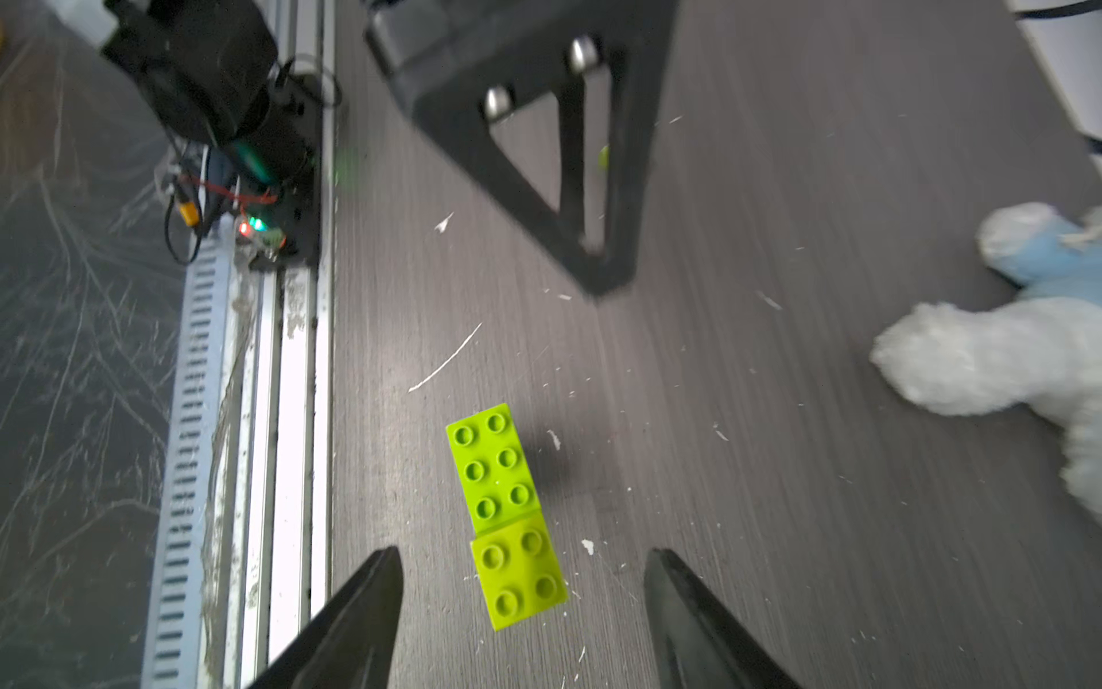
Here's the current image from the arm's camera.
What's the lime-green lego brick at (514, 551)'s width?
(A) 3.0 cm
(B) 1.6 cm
A
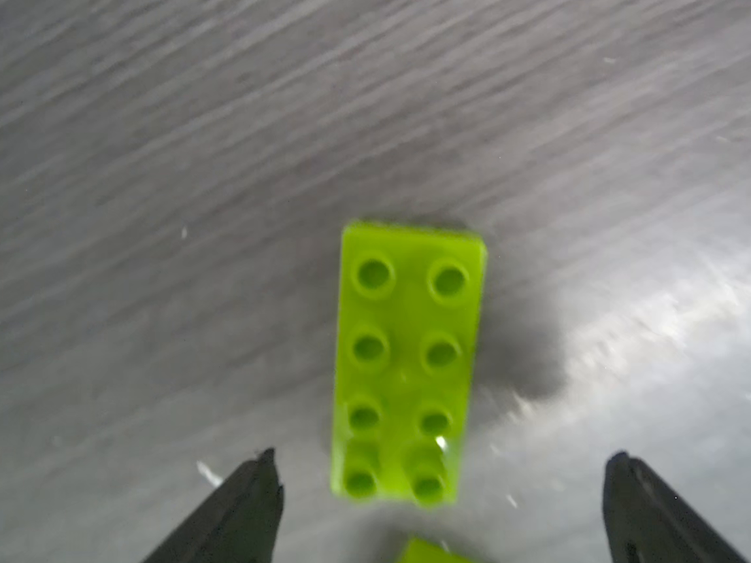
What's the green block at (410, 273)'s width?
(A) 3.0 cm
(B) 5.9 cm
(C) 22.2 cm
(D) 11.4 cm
A
